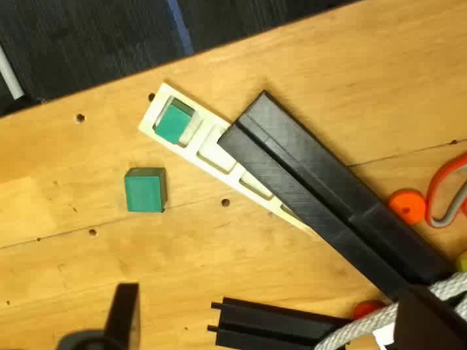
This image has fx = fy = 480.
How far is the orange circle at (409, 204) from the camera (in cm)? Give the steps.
Actual span ≈ 3.8 cm
Edges: (396, 191), (423, 218)
Span in the image = √((423 - 396)² + (218 - 191)²) = 38 px
Depth = focal length × actual span / span in the image = 480 × 3.8 / 38 = 48.0 cm
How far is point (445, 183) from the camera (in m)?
0.468
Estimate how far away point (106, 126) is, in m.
0.501
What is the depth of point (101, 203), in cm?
54.4
